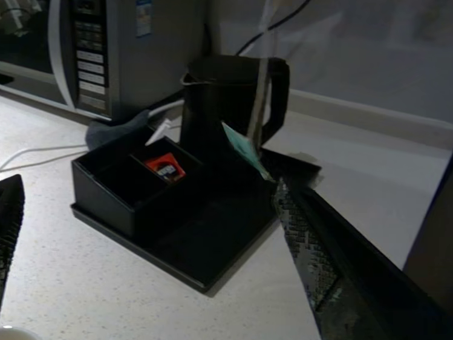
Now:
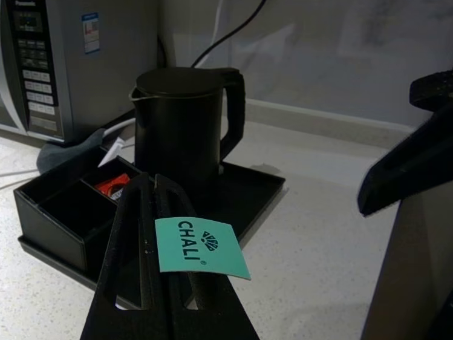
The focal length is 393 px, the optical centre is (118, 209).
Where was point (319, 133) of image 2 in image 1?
[358, 125]
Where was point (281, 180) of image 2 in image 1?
[317, 168]
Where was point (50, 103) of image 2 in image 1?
[101, 83]
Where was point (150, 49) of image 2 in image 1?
[196, 35]
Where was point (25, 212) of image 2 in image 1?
[80, 181]
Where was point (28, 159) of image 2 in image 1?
[75, 135]
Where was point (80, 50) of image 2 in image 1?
[132, 34]
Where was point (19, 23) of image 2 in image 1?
[78, 6]
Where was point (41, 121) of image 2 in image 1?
[90, 99]
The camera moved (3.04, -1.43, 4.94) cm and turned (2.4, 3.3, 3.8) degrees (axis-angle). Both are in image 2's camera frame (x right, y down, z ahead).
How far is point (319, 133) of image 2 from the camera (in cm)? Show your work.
Same point in image 1: (358, 125)
Lens distortion: small
With the camera's turn undone = (358, 125) rotated by (-2.4, -3.3, -3.8) degrees = (321, 130)
Disparity in y = 130 - 133 = -3 px, too small to triangulate
Depth ~ 77.1 cm
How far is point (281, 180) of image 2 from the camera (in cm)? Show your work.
Same point in image 1: (317, 168)
Lens distortion: small
With the camera's turn undone = (317, 168) rotated by (-2.4, -3.3, -3.8) degrees = (286, 173)
Disparity in y = 173 - 180 = -7 px, too small to triangulate
Depth ~ 61.1 cm
